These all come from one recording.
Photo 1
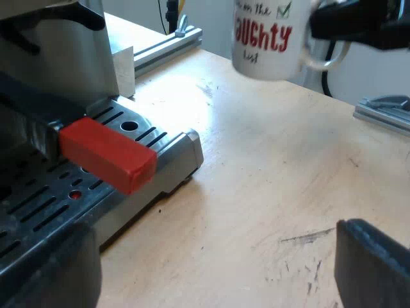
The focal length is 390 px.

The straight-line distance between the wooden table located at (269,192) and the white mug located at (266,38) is 174 mm.
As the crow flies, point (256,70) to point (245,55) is 19 mm.
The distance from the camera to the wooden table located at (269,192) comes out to 456 mm.
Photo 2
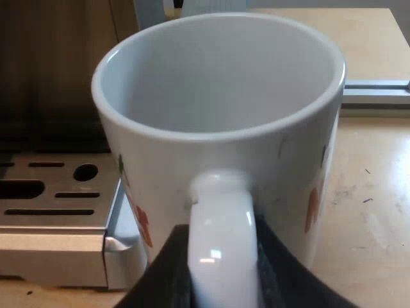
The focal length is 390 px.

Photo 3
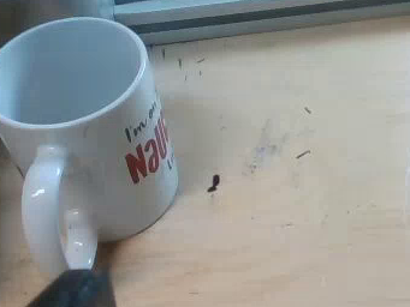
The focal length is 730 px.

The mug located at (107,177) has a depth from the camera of 368 mm.
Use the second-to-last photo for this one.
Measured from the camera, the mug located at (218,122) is 183 mm away.
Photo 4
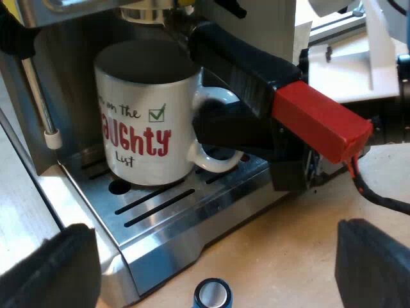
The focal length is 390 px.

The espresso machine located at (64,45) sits 288 mm from the camera.
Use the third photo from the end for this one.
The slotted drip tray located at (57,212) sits 289 mm from the camera.
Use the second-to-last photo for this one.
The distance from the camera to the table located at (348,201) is 404 mm.
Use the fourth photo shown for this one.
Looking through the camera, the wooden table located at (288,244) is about 360 mm away.
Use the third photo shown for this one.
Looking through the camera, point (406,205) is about 396 mm away.
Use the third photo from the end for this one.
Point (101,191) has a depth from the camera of 300 mm.
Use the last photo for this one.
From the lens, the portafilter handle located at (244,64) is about 207 mm away.
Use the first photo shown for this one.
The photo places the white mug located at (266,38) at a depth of 376 mm.
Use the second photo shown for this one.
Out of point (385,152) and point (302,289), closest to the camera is point (302,289).
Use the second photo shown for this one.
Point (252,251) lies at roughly 88 mm from the camera.
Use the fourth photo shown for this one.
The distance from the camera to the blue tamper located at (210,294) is 249 mm.
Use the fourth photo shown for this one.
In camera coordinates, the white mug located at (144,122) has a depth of 280 mm.
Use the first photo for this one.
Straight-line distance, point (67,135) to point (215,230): 243 mm.
